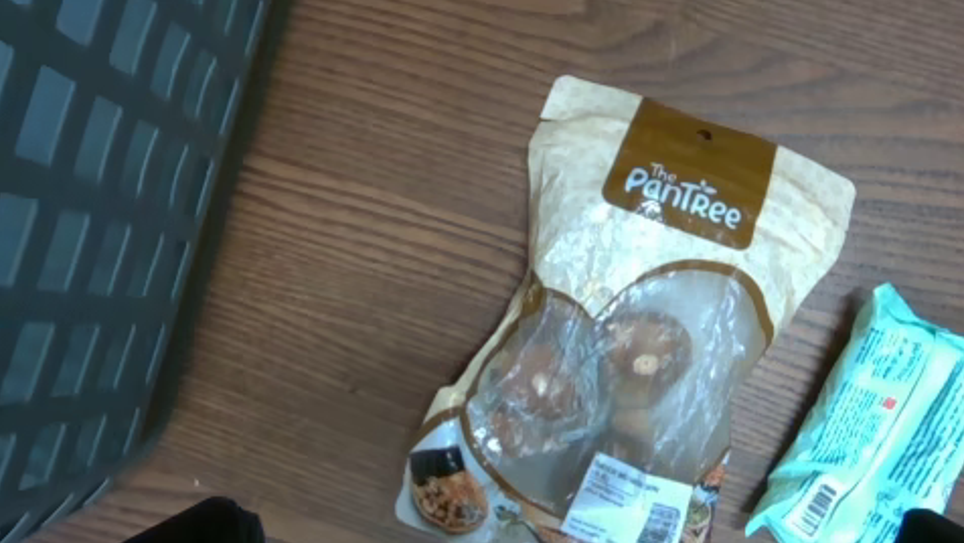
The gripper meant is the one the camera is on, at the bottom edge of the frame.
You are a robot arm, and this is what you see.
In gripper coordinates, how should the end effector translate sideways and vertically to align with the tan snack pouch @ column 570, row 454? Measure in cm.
0.1 right, 11.0 down
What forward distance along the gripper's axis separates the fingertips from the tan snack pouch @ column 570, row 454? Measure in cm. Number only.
15.6
